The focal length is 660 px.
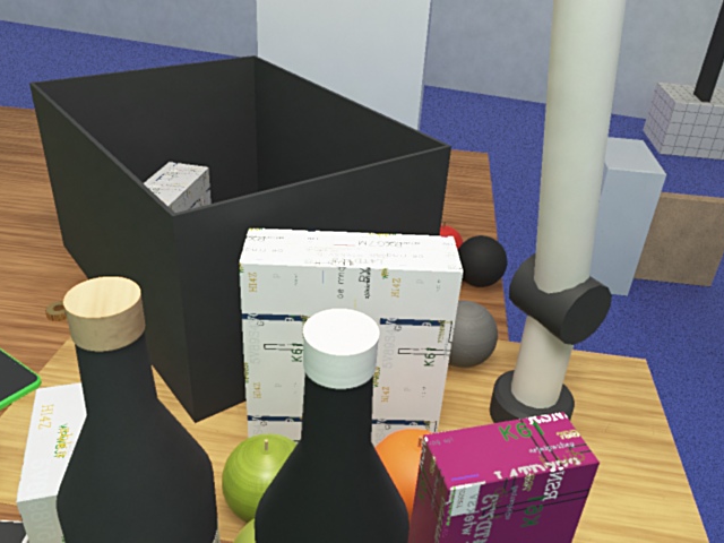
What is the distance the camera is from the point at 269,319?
530 millimetres

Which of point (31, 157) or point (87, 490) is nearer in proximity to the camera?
point (87, 490)

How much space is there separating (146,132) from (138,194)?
357mm

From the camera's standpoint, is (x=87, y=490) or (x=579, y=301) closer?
(x=87, y=490)

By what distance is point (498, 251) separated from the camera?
2.690 ft

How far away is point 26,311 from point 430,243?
1.632 ft

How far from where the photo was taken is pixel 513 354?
29.10 inches

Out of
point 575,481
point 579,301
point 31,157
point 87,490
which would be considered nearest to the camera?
point 87,490

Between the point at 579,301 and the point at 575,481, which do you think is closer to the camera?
the point at 575,481

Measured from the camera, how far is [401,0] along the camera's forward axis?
1528 mm

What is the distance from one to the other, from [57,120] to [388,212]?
1.237ft

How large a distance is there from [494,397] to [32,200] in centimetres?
75.7

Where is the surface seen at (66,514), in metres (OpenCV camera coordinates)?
(-0.139, 0.114, 0.309)

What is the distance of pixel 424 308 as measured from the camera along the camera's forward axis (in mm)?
527

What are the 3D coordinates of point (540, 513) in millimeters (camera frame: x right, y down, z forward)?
(102, 138, 376)

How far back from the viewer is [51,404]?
53.9cm

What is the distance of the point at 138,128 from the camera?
872 mm

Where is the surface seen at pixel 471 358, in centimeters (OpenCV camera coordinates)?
(11.3, 8.9, 67.8)

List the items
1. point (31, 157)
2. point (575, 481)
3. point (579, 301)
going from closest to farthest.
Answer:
point (575, 481), point (579, 301), point (31, 157)

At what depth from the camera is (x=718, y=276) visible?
7.500ft

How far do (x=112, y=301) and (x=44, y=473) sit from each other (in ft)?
0.92

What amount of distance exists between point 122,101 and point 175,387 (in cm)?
40.7

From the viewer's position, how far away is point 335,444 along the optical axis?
27.4 centimetres
